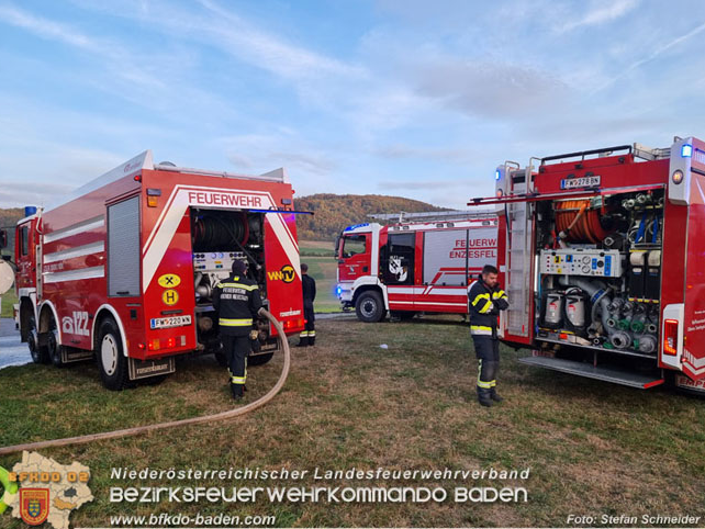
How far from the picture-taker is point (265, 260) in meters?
6.99

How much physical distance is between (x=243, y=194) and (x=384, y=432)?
12.1 ft

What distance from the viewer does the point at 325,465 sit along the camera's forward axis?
416 cm

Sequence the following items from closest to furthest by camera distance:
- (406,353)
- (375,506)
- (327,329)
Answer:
1. (375,506)
2. (406,353)
3. (327,329)

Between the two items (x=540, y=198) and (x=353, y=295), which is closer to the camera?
(x=540, y=198)

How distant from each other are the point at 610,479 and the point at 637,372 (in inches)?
89.2

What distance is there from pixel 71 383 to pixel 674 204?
8306 millimetres

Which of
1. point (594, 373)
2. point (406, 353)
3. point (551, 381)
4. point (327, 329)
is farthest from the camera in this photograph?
point (327, 329)

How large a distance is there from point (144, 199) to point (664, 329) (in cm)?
609

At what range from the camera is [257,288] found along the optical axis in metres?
6.17

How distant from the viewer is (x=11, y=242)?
990cm

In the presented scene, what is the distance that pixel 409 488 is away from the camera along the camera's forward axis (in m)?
3.76

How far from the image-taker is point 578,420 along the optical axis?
5352 mm

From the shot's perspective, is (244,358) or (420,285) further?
(420,285)

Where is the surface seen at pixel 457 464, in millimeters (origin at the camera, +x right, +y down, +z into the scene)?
(912, 1745, 4184)

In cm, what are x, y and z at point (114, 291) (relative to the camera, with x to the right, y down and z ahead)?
(-312, 35, 636)

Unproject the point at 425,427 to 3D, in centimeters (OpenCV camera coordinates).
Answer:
(77, 173, 510)

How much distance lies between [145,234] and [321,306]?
20.3 meters

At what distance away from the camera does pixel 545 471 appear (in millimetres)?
4079

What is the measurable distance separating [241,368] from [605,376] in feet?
14.4

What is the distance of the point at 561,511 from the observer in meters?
3.46

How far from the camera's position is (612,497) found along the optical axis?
12.0ft

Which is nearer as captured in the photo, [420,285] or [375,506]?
[375,506]
